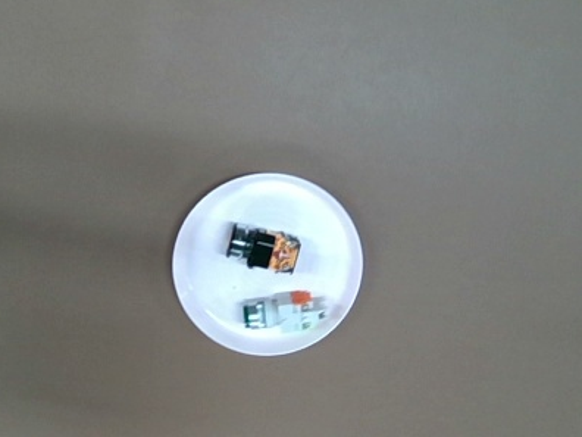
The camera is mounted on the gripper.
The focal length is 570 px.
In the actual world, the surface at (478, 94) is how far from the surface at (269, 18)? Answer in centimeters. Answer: 20.8 cm or so.
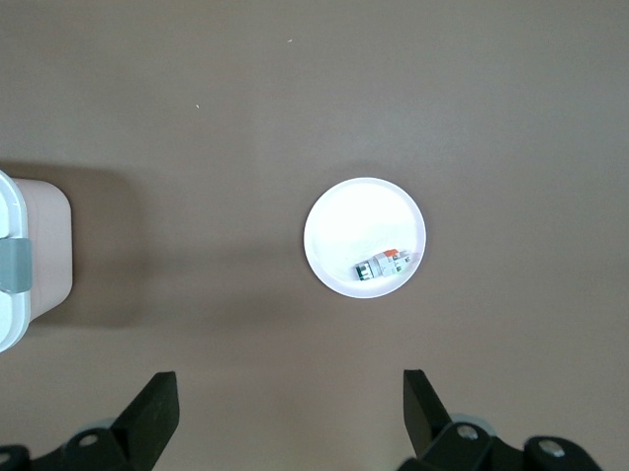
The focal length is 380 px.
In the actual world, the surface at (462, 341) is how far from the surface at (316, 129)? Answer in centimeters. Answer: 40.9 cm or so.
